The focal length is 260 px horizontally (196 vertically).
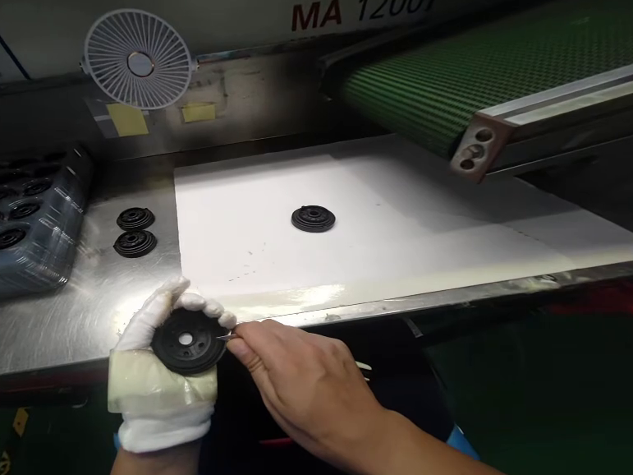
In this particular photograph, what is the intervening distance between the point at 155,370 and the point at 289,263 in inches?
8.77

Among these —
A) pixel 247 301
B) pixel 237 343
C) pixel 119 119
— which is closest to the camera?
pixel 237 343

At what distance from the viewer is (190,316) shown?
21.5 cm

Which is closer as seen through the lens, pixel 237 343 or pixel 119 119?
pixel 237 343

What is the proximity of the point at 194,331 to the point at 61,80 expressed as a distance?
68.5 centimetres

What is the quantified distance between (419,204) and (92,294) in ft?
1.67

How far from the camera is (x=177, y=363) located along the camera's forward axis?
0.19m

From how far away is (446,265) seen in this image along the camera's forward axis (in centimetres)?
39.2

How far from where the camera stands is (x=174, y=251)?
0.34m

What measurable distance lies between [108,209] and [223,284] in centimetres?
31.5

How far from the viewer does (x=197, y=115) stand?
1.646ft

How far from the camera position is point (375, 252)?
15.26 inches

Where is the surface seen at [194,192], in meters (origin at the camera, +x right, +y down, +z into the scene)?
(-0.222, -0.112, 0.444)

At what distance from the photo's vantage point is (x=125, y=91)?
11.87 inches

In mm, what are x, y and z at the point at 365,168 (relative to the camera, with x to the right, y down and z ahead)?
(87, -176, 556)

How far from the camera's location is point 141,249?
31.7 centimetres

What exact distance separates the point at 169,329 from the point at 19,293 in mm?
259

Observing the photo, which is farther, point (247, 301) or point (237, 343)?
point (247, 301)

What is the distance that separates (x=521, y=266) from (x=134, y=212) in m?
0.53

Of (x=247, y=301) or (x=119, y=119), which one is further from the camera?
(x=119, y=119)

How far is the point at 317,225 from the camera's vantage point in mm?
403

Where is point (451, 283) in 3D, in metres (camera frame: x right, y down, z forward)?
(0.142, 0.068, 0.375)

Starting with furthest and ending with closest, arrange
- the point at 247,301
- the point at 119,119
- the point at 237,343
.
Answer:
1. the point at 119,119
2. the point at 247,301
3. the point at 237,343
